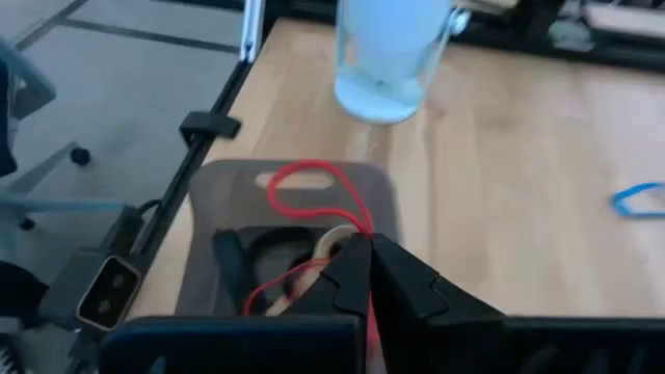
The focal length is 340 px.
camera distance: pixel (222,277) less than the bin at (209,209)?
Yes
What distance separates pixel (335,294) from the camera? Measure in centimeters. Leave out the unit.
7
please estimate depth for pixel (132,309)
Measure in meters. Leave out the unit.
0.25
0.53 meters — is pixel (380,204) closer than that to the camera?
Yes
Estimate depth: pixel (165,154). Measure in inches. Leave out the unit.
53
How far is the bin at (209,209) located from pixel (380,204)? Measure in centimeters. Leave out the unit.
16
